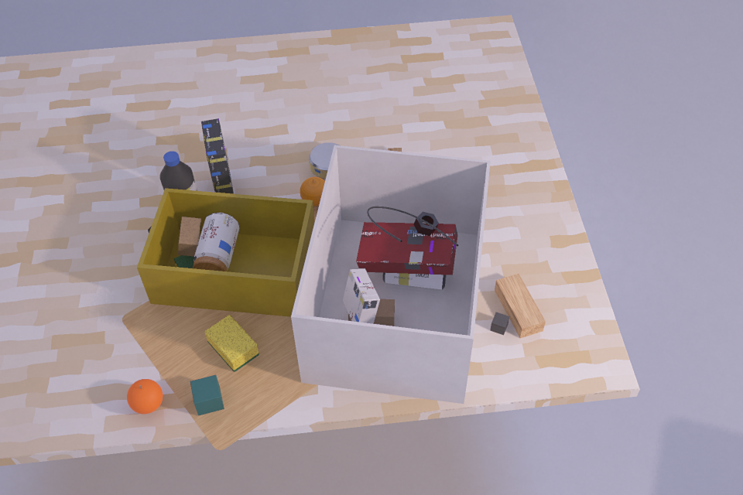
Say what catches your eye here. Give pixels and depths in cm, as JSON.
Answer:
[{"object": "cube", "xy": [499, 323], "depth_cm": 164.1}, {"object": "block", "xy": [519, 305], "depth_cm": 165.7}]

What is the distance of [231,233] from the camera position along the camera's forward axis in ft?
5.587

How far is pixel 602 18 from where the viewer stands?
135.26 inches

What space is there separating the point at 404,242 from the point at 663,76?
1.969m

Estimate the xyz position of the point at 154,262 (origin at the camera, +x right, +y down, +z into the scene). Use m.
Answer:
(-0.423, 0.029, 1.688)

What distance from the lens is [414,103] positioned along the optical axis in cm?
206.0

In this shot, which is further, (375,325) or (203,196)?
(203,196)

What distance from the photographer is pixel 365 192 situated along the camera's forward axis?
1756 mm

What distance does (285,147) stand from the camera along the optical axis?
197.5 cm

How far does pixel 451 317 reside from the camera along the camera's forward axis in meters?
1.679

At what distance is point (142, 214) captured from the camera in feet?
6.090

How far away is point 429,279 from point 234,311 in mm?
386

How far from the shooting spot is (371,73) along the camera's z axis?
2.127m

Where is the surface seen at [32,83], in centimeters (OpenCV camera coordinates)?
(-83.0, -40.3, 212.2)

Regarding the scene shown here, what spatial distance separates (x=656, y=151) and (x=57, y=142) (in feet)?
6.468

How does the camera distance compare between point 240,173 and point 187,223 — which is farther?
point 240,173

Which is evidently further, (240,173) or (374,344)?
(240,173)

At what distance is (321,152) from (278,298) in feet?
1.359
